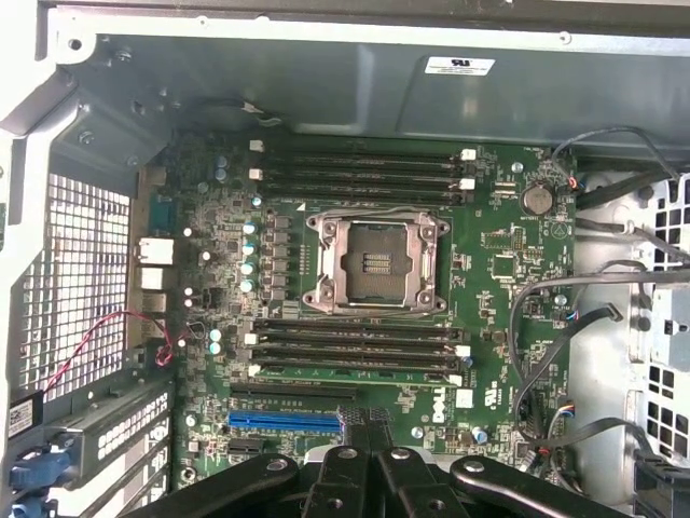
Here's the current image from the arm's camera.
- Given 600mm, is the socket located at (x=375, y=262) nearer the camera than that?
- yes
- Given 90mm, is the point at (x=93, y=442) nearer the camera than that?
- no
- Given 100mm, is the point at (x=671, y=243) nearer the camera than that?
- no
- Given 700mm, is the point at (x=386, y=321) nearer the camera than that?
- yes
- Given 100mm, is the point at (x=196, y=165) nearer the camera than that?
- no
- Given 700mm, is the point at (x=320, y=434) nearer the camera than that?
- yes
